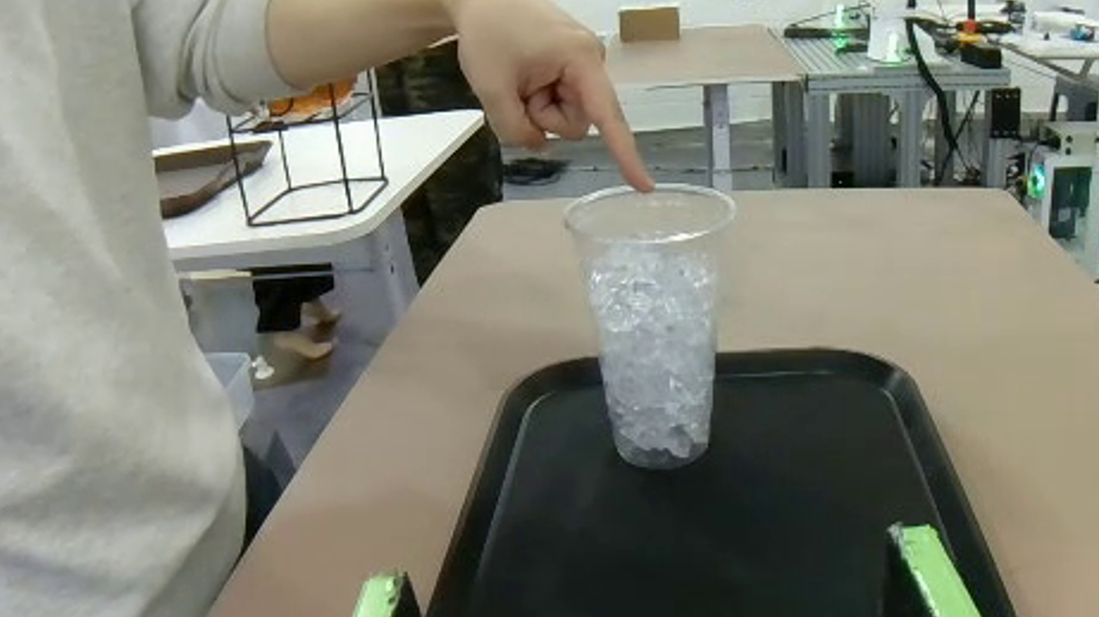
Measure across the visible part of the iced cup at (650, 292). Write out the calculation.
Physical span ~ 15.8 cm
Edges: (650, 191), (650, 468)
Span in the image = 468 - 191 = 277 px
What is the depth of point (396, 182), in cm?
103.3
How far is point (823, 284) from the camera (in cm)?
70.8
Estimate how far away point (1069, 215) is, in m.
2.662
